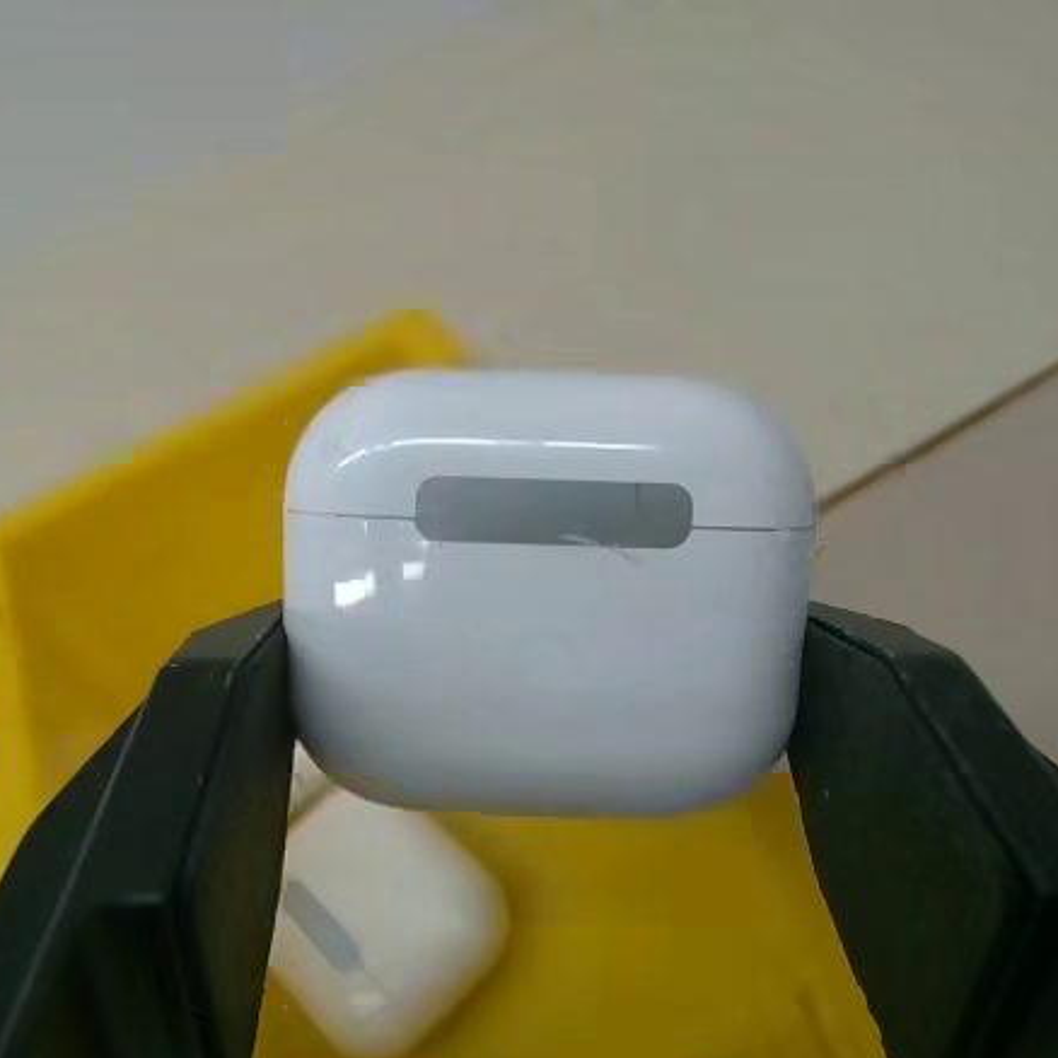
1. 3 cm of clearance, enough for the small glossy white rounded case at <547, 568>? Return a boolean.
false
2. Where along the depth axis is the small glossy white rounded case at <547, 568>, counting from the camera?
About 8.4 cm from the camera.
